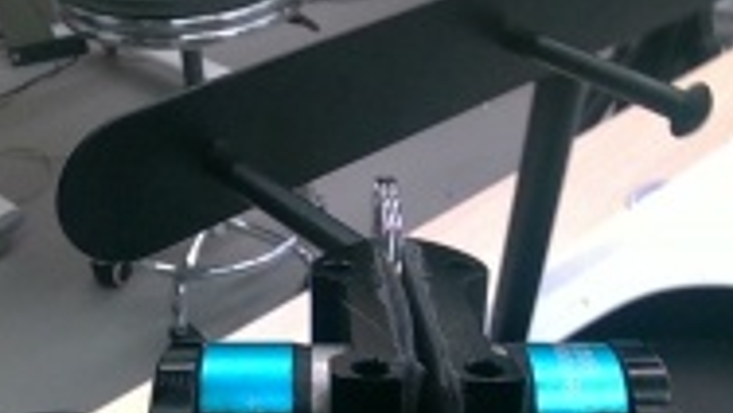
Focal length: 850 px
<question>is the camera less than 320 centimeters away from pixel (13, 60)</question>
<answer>yes</answer>
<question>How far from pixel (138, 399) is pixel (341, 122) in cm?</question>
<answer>23.3 centimeters</answer>
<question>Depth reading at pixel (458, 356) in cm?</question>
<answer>8.6 centimeters</answer>
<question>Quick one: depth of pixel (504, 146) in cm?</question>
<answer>171.8 centimeters</answer>
